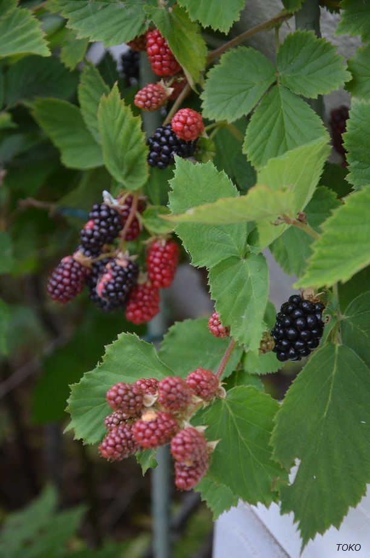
* **the green serrated leaf @ <249, 442> or the dark red berry @ <162, 262> in front:** The green serrated leaf.
* **the ripe black blackberry @ <297, 328> distance to camera:** 12 inches.
